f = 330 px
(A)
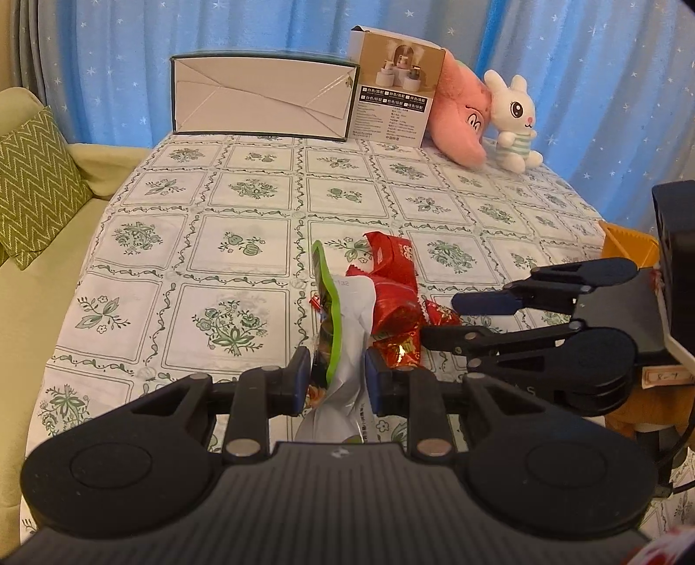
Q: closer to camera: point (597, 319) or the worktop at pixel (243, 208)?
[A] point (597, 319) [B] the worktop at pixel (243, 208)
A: A
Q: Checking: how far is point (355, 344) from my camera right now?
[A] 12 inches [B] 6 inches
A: B
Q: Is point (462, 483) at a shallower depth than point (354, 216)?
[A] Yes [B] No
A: A
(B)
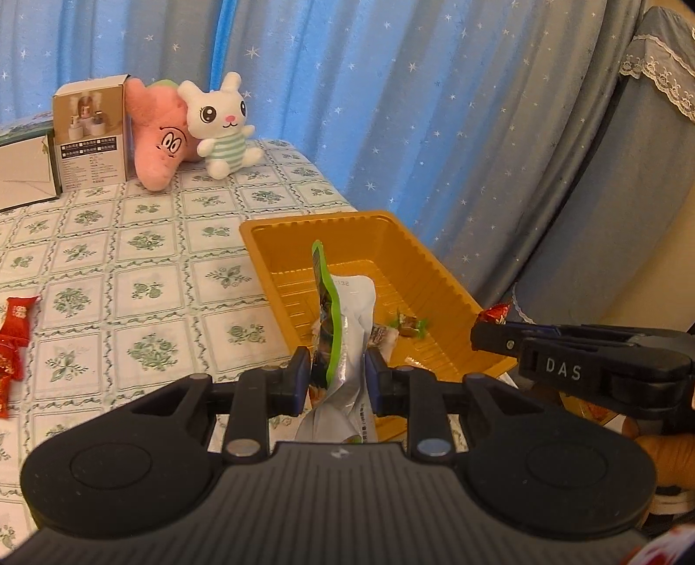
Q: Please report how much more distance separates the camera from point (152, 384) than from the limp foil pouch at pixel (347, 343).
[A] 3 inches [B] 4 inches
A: B
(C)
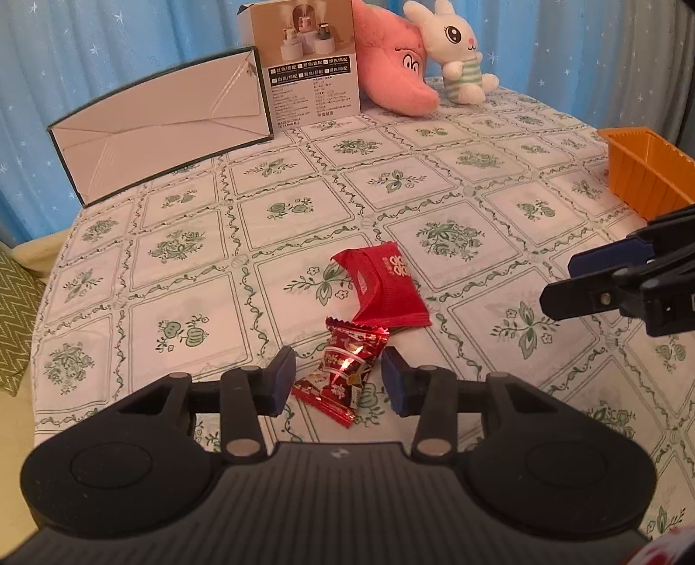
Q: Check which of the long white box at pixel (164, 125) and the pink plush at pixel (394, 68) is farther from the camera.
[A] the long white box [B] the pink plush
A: B
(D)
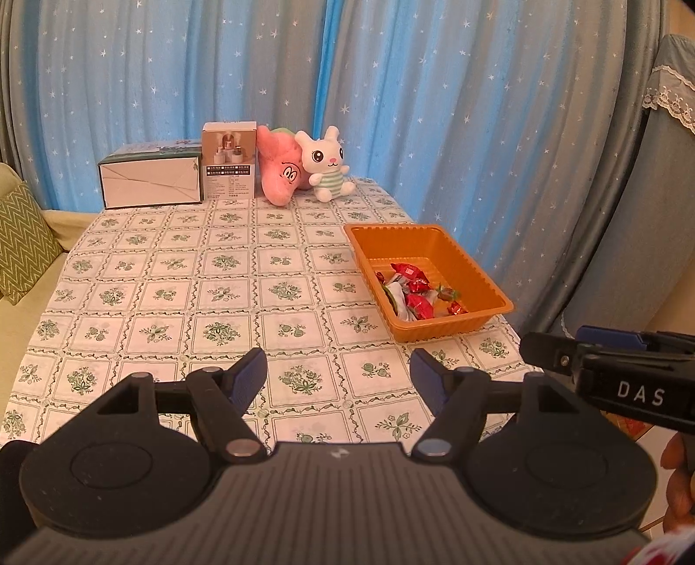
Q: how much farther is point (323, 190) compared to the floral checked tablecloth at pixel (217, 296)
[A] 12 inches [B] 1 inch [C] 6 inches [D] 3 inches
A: A
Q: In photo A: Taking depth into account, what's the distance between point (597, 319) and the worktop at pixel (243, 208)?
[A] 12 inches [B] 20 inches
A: A
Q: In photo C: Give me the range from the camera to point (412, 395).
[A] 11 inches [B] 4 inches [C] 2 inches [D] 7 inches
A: B
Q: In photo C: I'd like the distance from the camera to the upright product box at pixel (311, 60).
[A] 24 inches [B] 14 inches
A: B
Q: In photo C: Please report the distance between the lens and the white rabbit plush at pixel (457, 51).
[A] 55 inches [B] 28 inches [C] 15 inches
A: C
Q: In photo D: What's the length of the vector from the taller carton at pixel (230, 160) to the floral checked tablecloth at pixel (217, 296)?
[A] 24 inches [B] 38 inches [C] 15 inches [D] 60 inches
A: C
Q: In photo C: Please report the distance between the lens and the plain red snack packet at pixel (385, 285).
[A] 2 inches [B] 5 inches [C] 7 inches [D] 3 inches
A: C
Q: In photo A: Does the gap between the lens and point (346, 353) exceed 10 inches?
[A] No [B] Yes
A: A
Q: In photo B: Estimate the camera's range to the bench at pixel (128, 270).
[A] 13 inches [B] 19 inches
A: A
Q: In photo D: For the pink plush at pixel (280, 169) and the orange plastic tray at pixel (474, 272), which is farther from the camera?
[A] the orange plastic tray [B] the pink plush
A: B
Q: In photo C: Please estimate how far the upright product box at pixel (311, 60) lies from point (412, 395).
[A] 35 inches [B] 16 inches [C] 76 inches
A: B
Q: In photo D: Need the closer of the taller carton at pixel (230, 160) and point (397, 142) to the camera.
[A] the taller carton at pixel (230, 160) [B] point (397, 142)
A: A
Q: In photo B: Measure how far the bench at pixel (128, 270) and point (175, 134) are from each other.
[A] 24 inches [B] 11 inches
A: B
